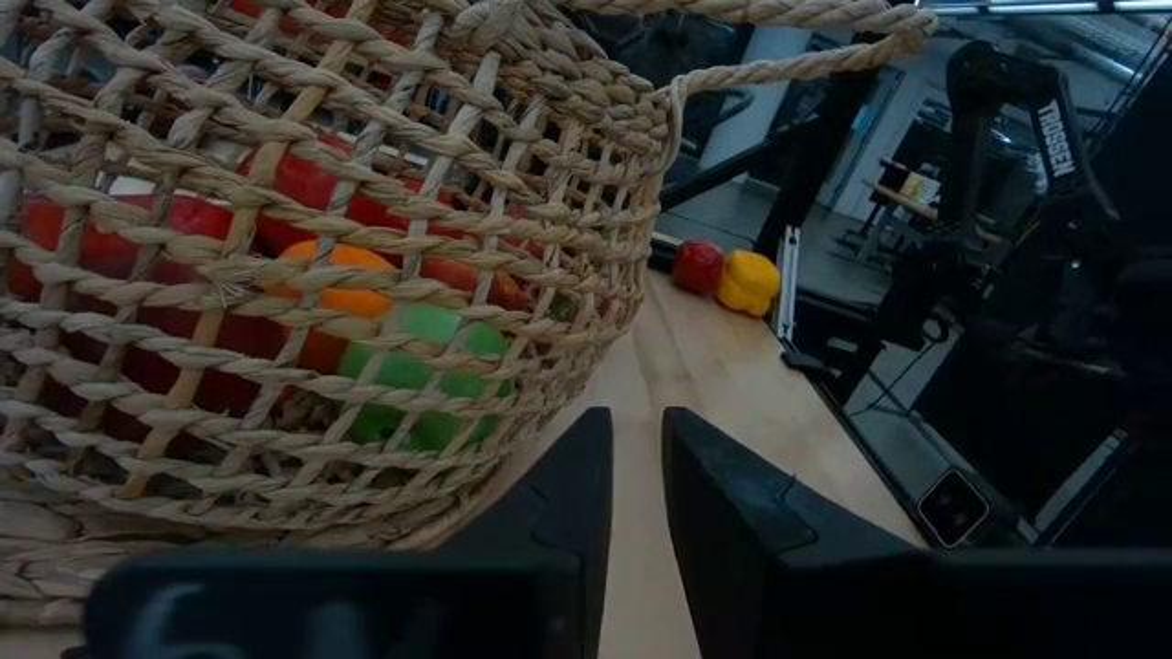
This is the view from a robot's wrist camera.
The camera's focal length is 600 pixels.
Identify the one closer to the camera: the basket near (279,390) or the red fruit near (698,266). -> basket
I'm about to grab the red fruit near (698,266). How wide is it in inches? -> 2.2
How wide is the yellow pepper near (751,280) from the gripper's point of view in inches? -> 2.6
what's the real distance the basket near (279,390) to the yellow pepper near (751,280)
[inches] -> 23.0
